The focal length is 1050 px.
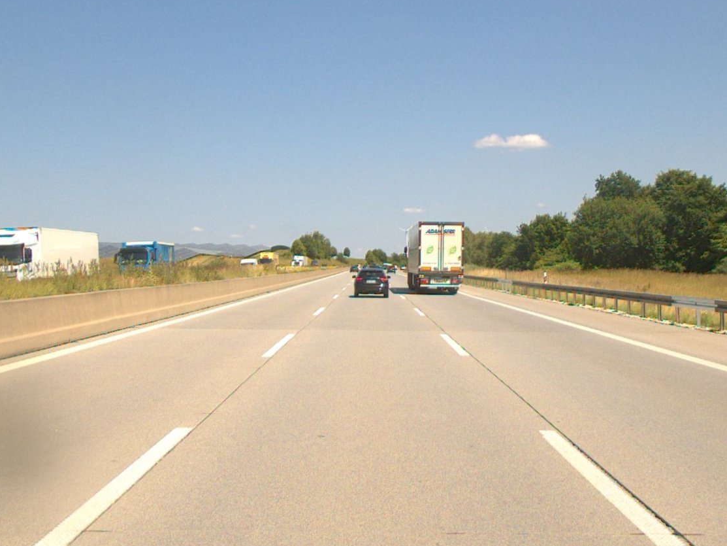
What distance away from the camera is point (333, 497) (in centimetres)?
715

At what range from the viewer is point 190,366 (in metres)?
16.6

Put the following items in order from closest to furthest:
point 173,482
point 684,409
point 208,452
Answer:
1. point 173,482
2. point 208,452
3. point 684,409

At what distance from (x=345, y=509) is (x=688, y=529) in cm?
214

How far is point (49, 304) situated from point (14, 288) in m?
1.08

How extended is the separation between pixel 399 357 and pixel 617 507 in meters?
11.7

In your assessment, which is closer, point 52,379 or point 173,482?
point 173,482

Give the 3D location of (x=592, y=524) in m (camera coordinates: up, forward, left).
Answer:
(-1.45, 6.34, -1.38)

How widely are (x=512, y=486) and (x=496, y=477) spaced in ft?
0.95

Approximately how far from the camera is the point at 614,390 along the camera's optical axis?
1346 centimetres

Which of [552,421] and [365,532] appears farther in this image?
[552,421]

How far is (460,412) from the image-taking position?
11.4m

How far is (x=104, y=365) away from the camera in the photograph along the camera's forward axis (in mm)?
16696

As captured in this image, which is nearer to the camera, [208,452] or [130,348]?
[208,452]

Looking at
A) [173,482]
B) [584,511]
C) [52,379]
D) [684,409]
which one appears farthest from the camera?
[52,379]

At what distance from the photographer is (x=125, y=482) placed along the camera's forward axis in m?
7.98

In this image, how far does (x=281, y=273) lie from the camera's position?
77.2m

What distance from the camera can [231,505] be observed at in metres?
6.93

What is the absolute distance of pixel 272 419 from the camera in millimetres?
10819

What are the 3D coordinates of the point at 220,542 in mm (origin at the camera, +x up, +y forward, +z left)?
(-1458, 6039, 814)

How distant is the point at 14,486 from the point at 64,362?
10011mm

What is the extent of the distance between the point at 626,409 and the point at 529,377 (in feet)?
11.0

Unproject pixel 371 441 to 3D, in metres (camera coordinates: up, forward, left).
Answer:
(-1.44, 9.44, -0.08)
